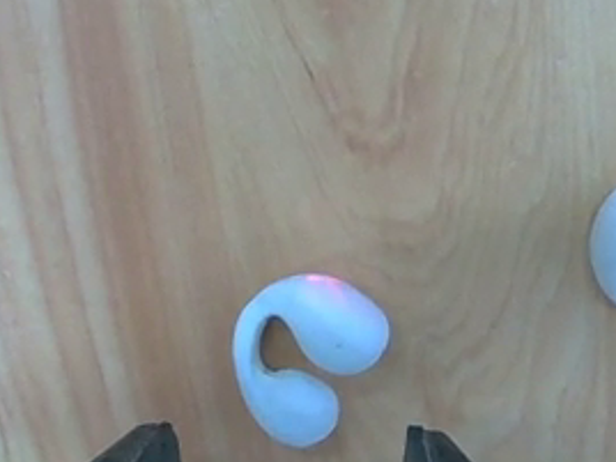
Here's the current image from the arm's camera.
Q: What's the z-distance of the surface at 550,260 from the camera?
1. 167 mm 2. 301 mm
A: 1.
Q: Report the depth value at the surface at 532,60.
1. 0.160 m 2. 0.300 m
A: 1.
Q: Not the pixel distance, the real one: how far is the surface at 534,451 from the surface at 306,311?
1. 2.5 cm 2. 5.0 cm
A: 2.
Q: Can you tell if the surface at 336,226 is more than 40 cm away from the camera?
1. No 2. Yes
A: 1.
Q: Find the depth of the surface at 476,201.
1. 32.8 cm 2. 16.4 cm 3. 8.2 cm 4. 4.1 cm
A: 2.
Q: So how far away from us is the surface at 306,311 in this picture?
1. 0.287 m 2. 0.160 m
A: 2.
